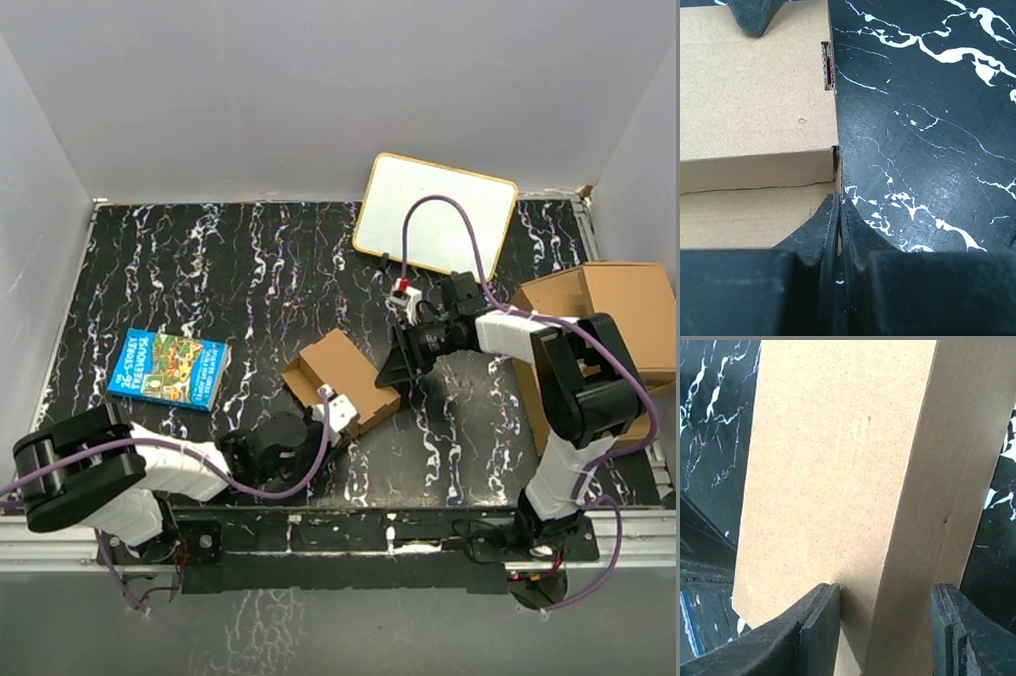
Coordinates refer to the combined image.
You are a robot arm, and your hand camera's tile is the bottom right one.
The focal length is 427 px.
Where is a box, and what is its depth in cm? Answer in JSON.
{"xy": [875, 420], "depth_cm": 13.0}
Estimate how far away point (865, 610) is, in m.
0.138
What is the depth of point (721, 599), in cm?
34.3
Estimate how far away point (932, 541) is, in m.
0.146
